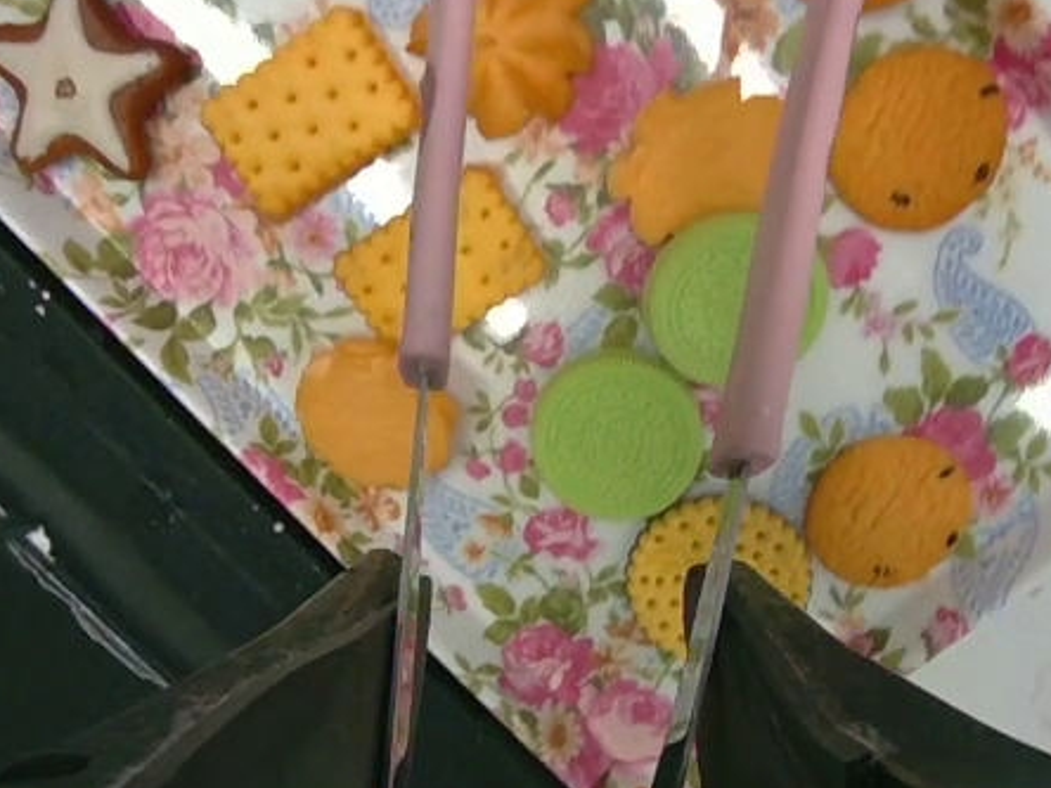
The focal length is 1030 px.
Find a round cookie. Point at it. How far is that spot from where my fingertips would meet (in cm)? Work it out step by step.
Where the fingertips would meet: at (551, 564), depth ≈ 14.9 cm
Round cookie: at (917, 150), depth ≈ 24.1 cm
Ahead = object depth − fingertip depth = 24.1 − 14.9 = 9.2 cm
Right of the fingertips ≈ 8.4 cm
Down from the fingertips ≈ -8.6 cm
Distance = √(ahead² + right² + down²) = √(9.2² + 8.4² + (-8.6)²) = 15.1 cm
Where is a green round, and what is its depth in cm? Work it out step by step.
Position in the image: (619, 429)
Edges: (617, 351), (617, 519)
Span in pixels = 519 − 351 = 168 px
Real span ≈ 4.4 cm
Distance = focal length × real span ÷ span in pixels = 1030 × 4.4 ÷ 168 = 27.0 cm
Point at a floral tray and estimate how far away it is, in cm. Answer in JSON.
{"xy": [1042, 334], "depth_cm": 25.9}
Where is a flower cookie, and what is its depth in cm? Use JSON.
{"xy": [533, 39], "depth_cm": 23.5}
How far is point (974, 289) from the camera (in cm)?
25.7
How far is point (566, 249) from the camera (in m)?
0.259
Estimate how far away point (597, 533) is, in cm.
28.0
